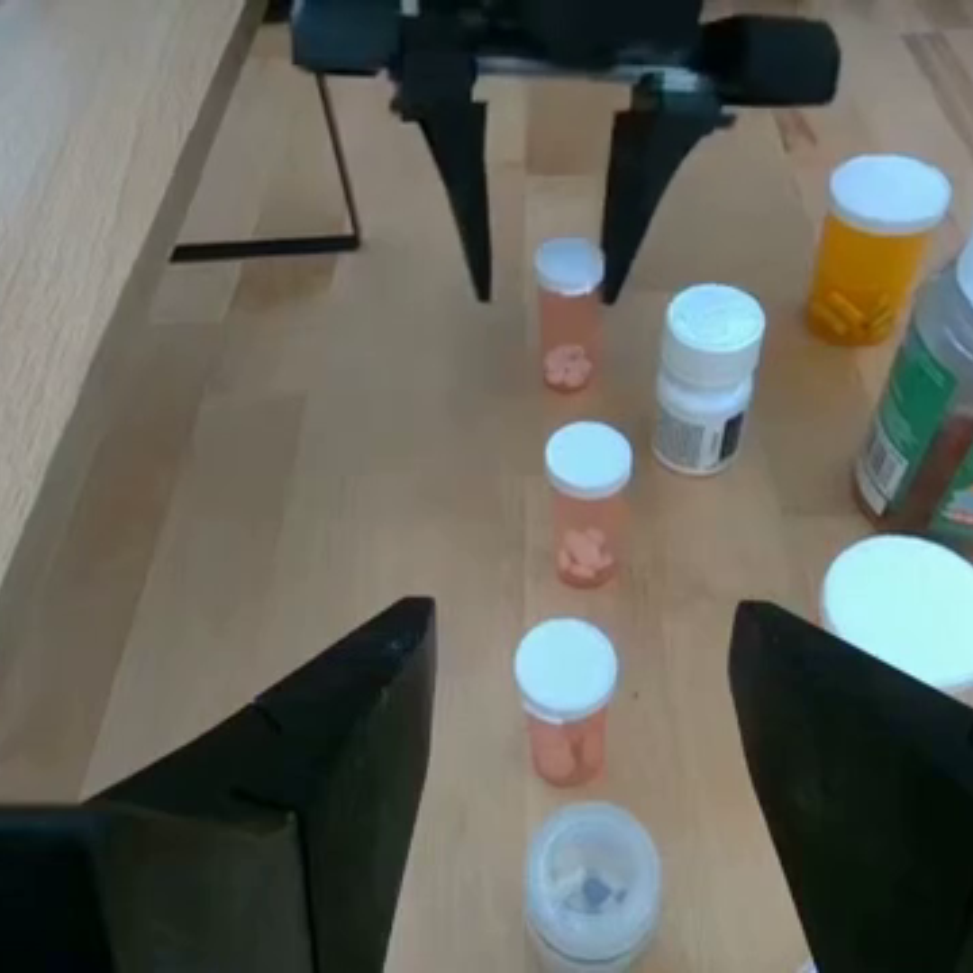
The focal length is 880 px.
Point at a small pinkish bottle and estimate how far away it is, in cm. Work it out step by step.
Pixel: (587, 447)
Opposite edges: (552, 505), (622, 505)
Apparent size = 622 − 552 = 70 px
Physical size ≈ 2.2 cm
Distance from the camera = focal length × physical size ÷ apparent size = 880 × 2.2 ÷ 70 = 27.7 cm
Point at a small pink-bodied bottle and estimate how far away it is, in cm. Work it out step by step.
Pixel: (563, 663)
Opposite edges: (525, 702), (606, 702)
Apparent size = 606 − 525 = 81 px
Physical size ≈ 2.1 cm
Distance from the camera = focal length × physical size ÷ apparent size = 880 × 2.1 ÷ 81 = 22.8 cm
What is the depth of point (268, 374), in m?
0.404
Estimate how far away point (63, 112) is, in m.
0.257
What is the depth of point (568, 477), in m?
0.273
